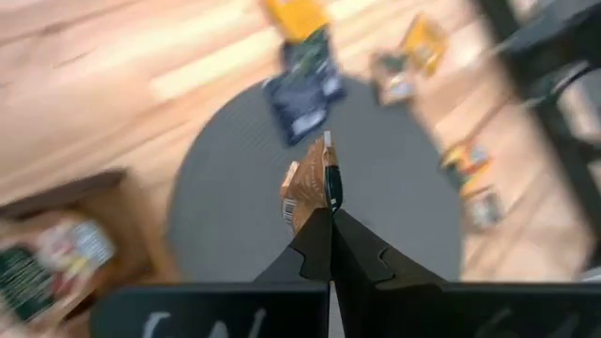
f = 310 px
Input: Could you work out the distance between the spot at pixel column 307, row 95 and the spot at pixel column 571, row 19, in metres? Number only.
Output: 0.432
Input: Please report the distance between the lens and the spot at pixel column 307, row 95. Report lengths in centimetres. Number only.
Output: 32.0
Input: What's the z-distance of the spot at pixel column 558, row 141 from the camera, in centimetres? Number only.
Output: 52.9
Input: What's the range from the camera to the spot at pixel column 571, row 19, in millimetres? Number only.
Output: 442
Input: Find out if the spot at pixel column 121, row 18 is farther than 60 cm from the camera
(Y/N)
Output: N
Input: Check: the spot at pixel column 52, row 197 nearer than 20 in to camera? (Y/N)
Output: Y
